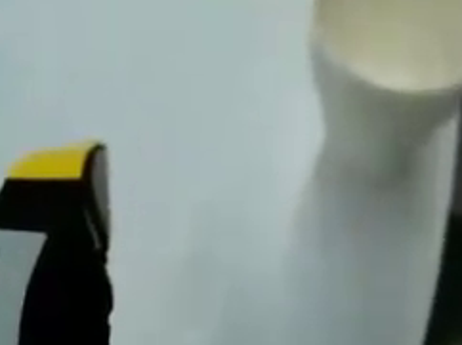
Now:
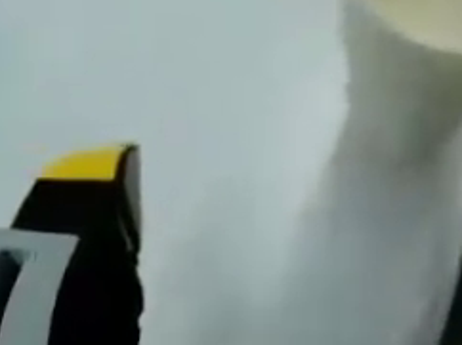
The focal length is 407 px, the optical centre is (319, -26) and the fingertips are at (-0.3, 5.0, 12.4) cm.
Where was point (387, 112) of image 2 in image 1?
[356, 140]
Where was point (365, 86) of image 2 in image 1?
[337, 117]
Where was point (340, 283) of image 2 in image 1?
[328, 292]
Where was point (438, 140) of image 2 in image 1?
[411, 153]
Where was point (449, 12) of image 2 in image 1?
[408, 48]
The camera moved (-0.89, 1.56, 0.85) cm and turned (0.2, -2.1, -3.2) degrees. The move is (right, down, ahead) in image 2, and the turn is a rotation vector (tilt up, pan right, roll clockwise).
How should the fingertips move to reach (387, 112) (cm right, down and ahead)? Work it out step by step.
Same point in image 1: (356, 140)
Lens distortion: too large to triangulate
Depth by eye ≈ 15.4 cm
Right of the camera ≈ 2.7 cm
Down from the camera ≈ 5.5 cm
Offset = (right, down, depth) - fingertips = (2.7, 5.5, 15.4) - (-0.3, 5.0, 12.4) = (3.0, 0.5, 3.0) cm
Between the fingers? no
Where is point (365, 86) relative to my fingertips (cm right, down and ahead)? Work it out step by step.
Same point in image 1: (337, 117)
Lens distortion: too large to triangulate
Depth by eye ≈ 15.2 cm
Right of the camera = (x - centre x) × depth / focal length = (365 - 319) × 15.2 / 407 = 1.7 cm
Down from the camera = (y - centre y) × depth / focal length = (86 - (-26)) × 15.2 / 407 = 4.2 cm
Offset = (right, down, depth) - fingertips = (1.7, 4.2, 15.2) - (-0.3, 5.0, 12.4) = (2.0, -0.8, 2.8) cm
Between the fingers? no
